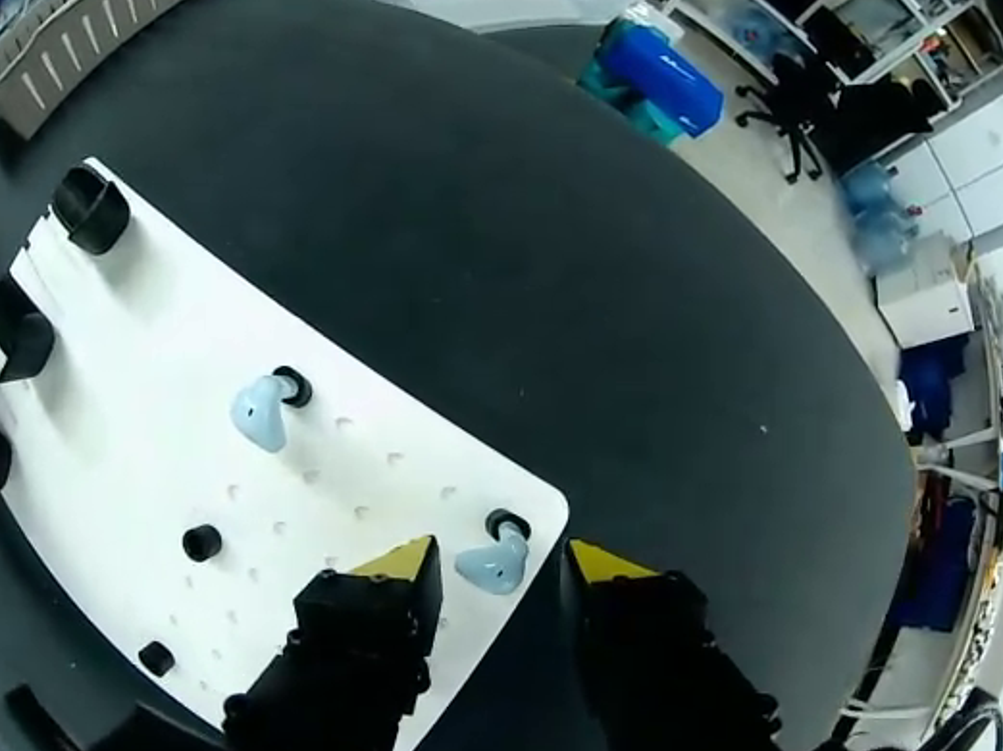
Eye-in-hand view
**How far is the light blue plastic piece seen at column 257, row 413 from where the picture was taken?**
8.5 centimeters

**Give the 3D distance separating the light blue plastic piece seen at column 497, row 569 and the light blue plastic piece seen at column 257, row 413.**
7.0 centimeters

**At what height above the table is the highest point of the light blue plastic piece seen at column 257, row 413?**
4.0 centimeters

